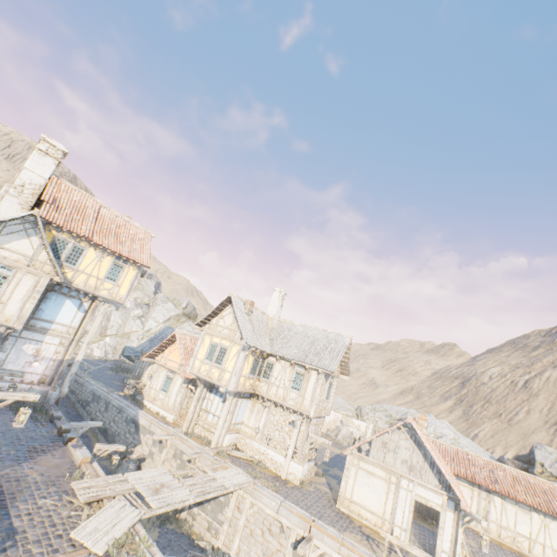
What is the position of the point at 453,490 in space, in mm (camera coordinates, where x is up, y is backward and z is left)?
(-10736, -14109, -8884)

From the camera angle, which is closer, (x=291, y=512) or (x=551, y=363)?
(x=291, y=512)

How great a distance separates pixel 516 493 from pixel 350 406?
2148 cm

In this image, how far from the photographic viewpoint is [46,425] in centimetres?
1430

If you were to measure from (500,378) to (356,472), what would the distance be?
6711 cm

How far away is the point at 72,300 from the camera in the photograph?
17.5 m

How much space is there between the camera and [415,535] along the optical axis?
15.7 metres

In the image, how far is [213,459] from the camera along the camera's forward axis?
54.0 ft

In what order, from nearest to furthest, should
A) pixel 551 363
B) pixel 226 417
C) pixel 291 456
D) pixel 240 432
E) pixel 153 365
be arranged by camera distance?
pixel 291 456
pixel 226 417
pixel 240 432
pixel 153 365
pixel 551 363

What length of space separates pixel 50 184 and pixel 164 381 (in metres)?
15.9

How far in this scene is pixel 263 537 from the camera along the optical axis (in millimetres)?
13891

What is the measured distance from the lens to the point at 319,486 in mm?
18203

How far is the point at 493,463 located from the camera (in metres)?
22.5

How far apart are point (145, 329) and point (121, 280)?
33097 millimetres

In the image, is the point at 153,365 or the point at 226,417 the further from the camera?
the point at 153,365

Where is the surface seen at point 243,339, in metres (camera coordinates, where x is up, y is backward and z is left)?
(-4.12, -18.72, 2.37)

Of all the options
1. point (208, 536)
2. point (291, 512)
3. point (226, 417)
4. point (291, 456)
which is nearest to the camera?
point (291, 512)

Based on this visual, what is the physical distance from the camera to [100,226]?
1861cm

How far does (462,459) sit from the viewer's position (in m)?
22.4

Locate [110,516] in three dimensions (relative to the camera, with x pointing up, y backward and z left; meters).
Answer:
(-7.98, -9.34, 5.65)

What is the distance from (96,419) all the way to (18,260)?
45.3 feet

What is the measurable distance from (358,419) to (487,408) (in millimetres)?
38389

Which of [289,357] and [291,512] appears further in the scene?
[289,357]
